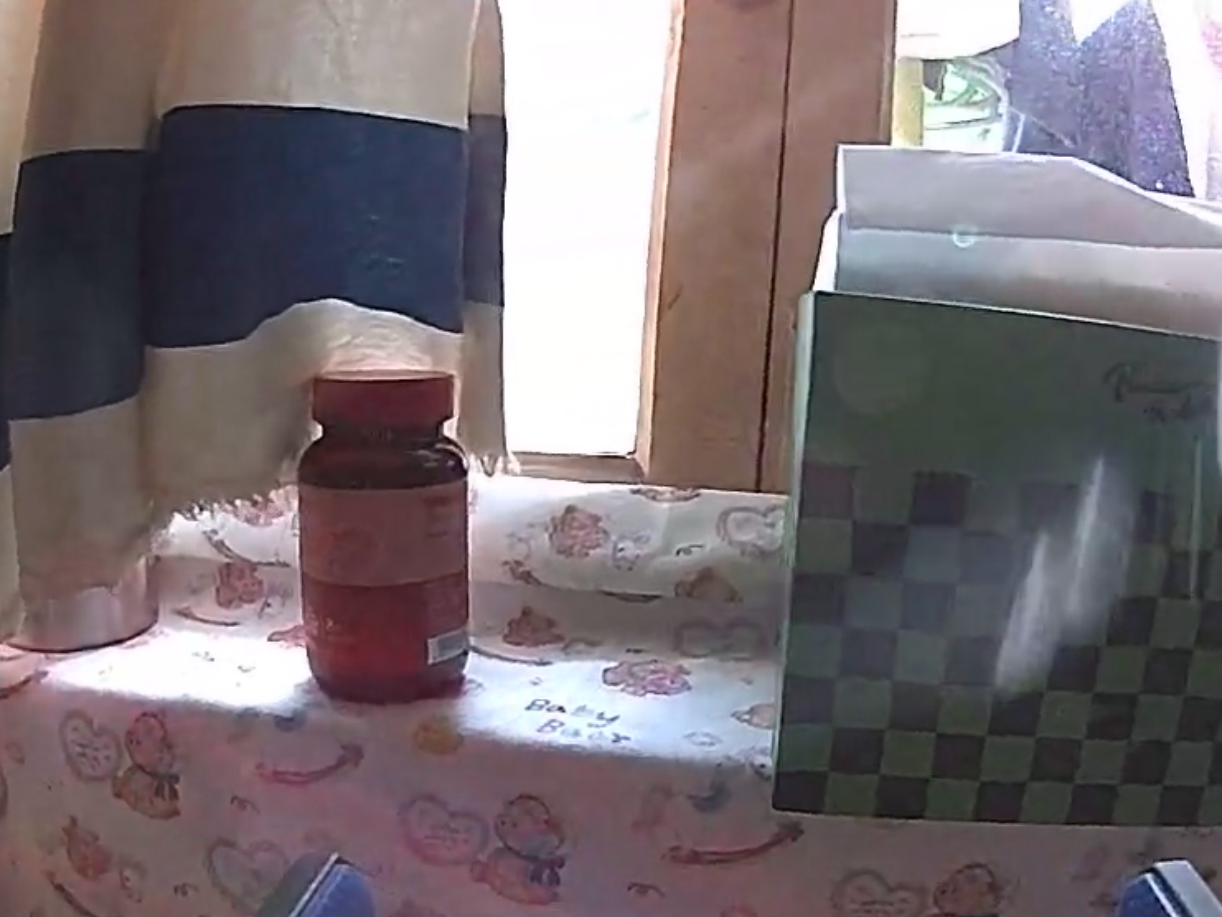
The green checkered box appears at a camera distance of 24 centimetres.
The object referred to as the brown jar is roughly 10 centimetres long.
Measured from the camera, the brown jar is 29 centimetres away.
